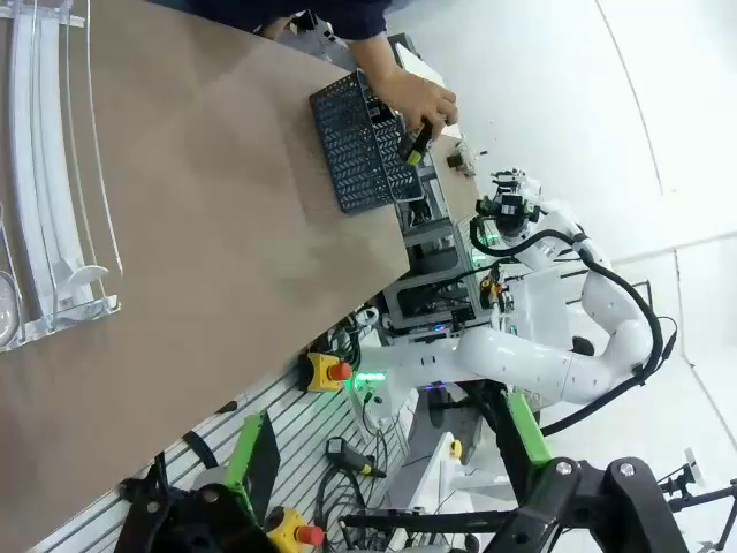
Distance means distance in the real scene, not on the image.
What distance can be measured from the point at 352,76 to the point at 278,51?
17.1 cm

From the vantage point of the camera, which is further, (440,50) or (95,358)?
(440,50)

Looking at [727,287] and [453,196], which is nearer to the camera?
[453,196]

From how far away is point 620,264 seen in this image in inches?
145.24

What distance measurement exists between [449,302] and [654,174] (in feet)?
8.355

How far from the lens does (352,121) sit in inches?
32.21

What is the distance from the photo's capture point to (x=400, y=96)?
2.247ft

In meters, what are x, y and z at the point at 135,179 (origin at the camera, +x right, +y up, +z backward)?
(-0.290, 0.143, -0.430)

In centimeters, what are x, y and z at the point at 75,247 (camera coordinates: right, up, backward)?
(-30.6, 5.2, -34.4)

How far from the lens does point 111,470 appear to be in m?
0.338

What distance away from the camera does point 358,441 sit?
101.8 cm

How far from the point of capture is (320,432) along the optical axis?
896mm

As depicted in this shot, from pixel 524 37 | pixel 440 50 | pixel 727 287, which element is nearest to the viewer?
pixel 727 287

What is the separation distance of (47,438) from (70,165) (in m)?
0.281

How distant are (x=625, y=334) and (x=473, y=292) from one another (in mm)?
1914

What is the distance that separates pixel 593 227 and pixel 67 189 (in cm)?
426.8

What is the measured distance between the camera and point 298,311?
690 millimetres

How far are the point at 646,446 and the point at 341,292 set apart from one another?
314.1 cm

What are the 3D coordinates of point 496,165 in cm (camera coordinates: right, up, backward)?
(126.1, 139.2, -409.6)

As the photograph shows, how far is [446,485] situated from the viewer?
1.159 m

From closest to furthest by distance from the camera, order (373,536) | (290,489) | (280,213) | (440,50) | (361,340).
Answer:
(280,213)
(290,489)
(373,536)
(361,340)
(440,50)

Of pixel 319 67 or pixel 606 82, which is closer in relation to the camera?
pixel 319 67

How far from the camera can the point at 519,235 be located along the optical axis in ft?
3.294
